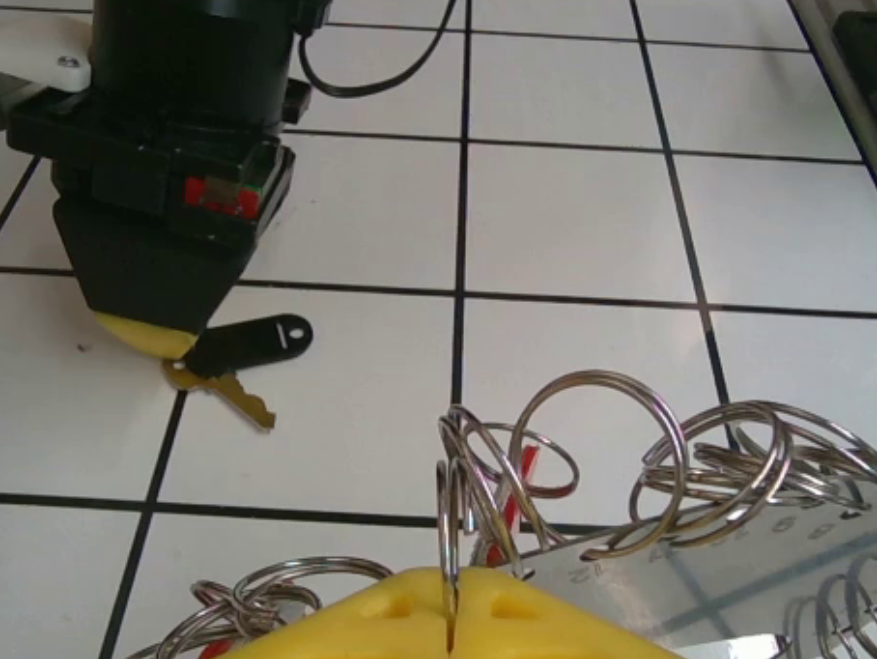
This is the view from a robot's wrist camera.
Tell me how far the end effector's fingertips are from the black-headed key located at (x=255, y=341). 21.1 cm
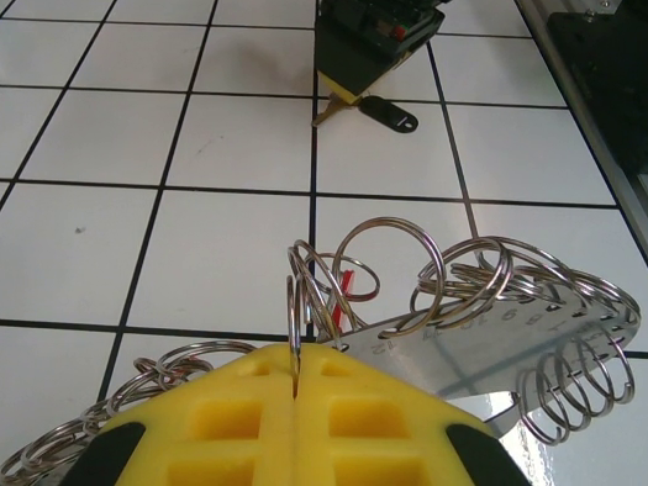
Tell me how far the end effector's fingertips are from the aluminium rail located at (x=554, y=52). 43.9 cm
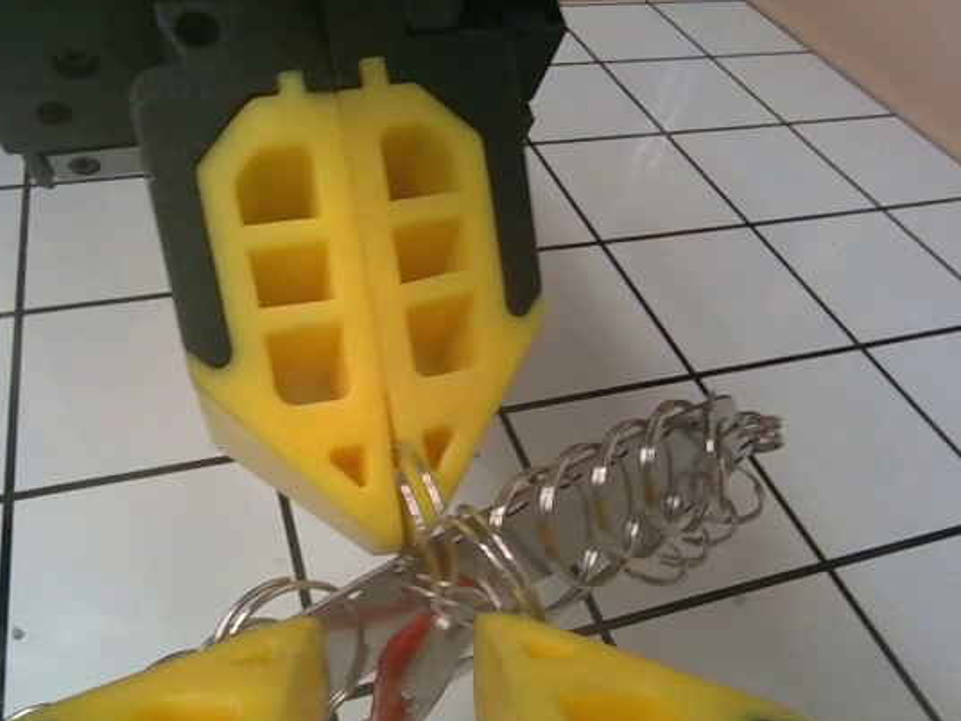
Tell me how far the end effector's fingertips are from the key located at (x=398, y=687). 2.4 cm
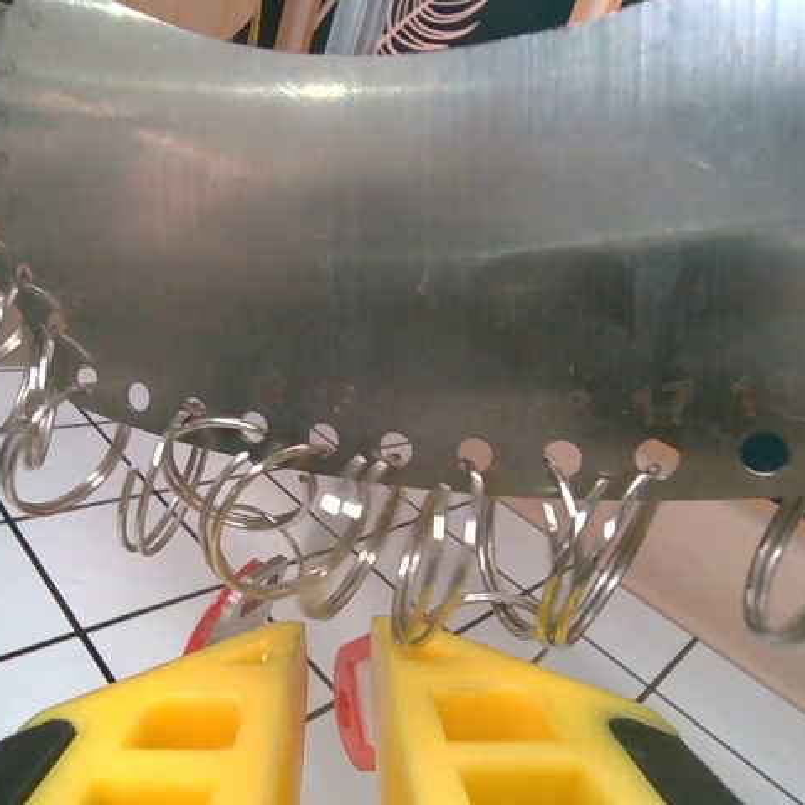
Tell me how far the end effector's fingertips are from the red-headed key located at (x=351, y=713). 27.7 cm
